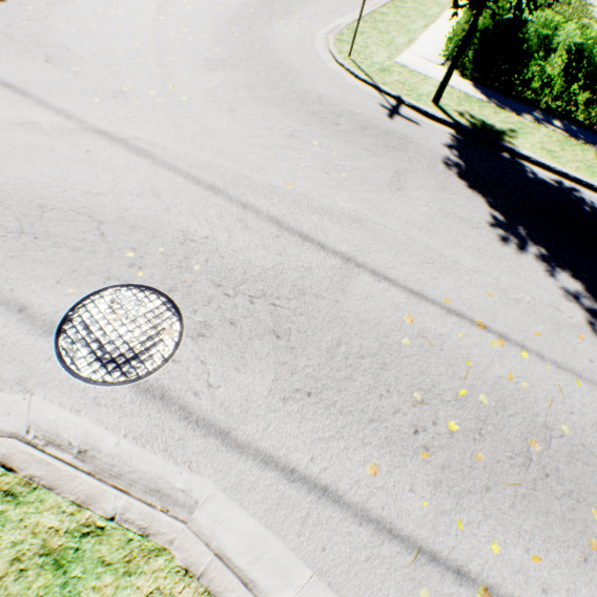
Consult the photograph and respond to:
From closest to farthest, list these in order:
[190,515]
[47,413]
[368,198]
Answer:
1. [190,515]
2. [47,413]
3. [368,198]

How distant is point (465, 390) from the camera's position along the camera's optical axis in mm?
3724

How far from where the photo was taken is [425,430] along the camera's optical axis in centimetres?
340

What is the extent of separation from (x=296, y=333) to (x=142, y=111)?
15.5 ft

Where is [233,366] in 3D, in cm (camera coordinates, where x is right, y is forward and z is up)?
(-65, 344, -69)

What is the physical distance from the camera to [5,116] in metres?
4.91

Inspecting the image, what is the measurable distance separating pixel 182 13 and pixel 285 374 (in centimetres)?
961

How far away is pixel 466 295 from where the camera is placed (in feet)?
15.2

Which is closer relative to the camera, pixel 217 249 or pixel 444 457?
pixel 444 457

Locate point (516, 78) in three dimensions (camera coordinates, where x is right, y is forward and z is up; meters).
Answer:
(5.93, 8.96, 5.98)

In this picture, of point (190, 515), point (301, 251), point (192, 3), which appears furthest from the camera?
point (192, 3)

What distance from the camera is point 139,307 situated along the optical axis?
11.8 feet

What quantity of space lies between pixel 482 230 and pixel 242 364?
4.62 meters

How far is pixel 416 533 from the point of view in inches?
113

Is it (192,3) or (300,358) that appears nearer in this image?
(300,358)

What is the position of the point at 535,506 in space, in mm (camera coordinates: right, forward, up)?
(2271, 3178, -1984)

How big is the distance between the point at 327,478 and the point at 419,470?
3.00 feet

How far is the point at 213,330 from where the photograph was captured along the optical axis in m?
3.63

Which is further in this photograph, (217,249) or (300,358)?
(217,249)

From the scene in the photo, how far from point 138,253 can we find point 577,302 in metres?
6.21

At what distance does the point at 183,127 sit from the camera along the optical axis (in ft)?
18.4

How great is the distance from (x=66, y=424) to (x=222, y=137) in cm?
472

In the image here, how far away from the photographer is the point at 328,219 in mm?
4995
